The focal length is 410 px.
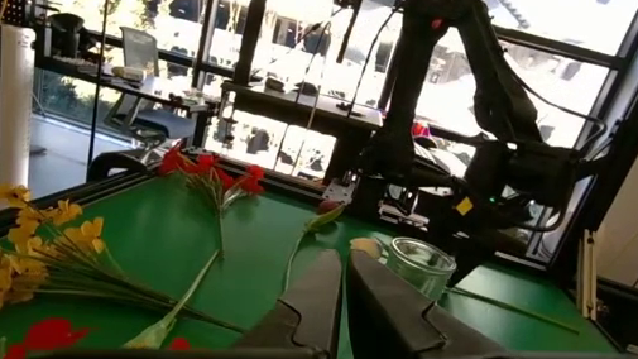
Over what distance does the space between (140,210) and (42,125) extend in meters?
3.650

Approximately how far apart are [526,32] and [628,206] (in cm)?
153.0

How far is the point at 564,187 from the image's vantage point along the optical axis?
507mm

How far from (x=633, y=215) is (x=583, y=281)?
291.1cm

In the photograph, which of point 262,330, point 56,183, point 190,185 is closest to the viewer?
point 262,330

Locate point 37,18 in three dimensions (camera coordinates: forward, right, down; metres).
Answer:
(2.045, -1.446, -0.826)

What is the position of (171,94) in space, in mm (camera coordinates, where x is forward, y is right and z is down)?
(2220, -812, -465)

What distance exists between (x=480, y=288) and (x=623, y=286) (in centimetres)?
37.5

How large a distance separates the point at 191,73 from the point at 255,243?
3305mm

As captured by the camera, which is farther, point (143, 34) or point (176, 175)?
point (143, 34)

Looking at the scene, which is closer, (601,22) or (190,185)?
(190,185)

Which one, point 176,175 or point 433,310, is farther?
point 176,175

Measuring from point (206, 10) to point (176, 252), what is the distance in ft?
11.200

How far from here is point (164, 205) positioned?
0.598 m

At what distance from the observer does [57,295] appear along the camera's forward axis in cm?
35.4

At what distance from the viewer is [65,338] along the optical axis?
12.05 inches

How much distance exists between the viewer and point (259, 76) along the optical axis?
1.283m

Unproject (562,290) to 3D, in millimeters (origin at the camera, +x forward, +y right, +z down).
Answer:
(729, 429, 196)

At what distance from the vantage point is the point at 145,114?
3.164 m

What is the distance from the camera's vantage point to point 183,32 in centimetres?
348.3

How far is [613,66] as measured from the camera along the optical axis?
3.380 m

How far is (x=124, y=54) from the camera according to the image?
9.350ft

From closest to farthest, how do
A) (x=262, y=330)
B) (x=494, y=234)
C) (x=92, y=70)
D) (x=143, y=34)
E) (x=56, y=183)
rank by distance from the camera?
(x=262, y=330), (x=494, y=234), (x=92, y=70), (x=56, y=183), (x=143, y=34)
